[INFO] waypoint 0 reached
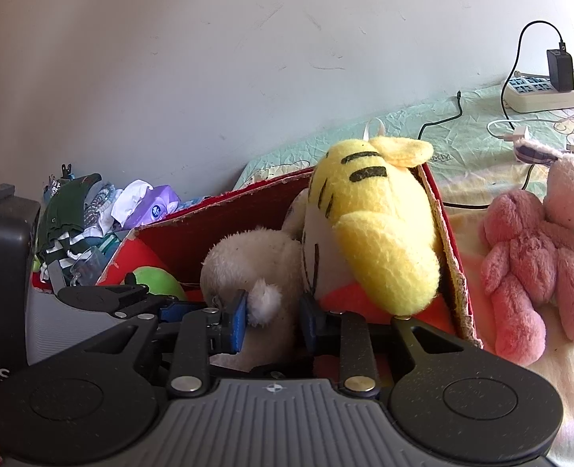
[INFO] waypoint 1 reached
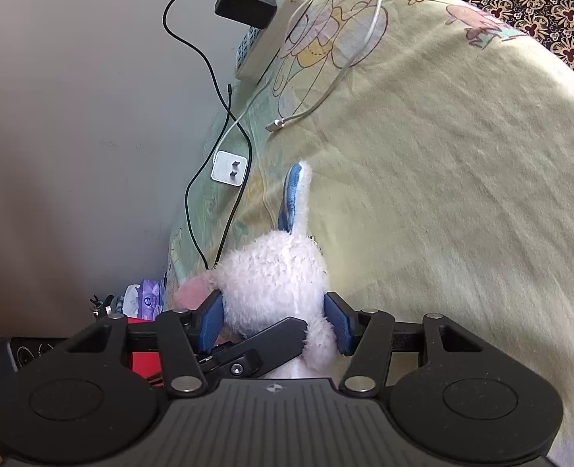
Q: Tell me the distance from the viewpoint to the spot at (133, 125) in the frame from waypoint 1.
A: The spot at (133, 125) in the frame from waypoint 1 appears at a camera distance of 53.3 cm.
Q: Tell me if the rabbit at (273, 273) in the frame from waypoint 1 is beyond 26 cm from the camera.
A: No.
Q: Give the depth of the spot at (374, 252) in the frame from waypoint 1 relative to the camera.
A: The depth of the spot at (374, 252) in the frame from waypoint 1 is 14.9 cm.
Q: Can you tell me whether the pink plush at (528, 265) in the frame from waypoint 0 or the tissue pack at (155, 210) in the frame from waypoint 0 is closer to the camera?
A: Of the pink plush at (528, 265) in the frame from waypoint 0 and the tissue pack at (155, 210) in the frame from waypoint 0, nearest the camera position is the pink plush.
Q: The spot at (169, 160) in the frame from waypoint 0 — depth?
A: From where the picture was taken, the spot at (169, 160) in the frame from waypoint 0 is about 69.7 cm away.
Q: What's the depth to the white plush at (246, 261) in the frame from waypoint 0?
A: The distance between the camera and the white plush at (246, 261) in the frame from waypoint 0 comes out to 15.4 cm.
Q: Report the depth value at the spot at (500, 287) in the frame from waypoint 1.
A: As far as I can tell, the spot at (500, 287) in the frame from waypoint 1 is 8.7 cm from the camera.
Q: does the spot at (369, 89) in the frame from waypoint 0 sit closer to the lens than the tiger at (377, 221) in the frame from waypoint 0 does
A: No.
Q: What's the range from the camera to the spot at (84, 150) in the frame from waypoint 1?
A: Relative to the camera, the spot at (84, 150) in the frame from waypoint 1 sits at a depth of 54.2 cm.
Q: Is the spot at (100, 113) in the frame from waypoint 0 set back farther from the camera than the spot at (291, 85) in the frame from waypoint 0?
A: Yes.
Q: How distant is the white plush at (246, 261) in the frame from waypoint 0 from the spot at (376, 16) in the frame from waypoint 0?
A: The spot at (376, 16) in the frame from waypoint 0 and the white plush at (246, 261) in the frame from waypoint 0 are 52.0 cm apart.
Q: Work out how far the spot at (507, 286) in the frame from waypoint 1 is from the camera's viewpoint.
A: The range from the camera to the spot at (507, 286) in the frame from waypoint 1 is 8.4 cm.
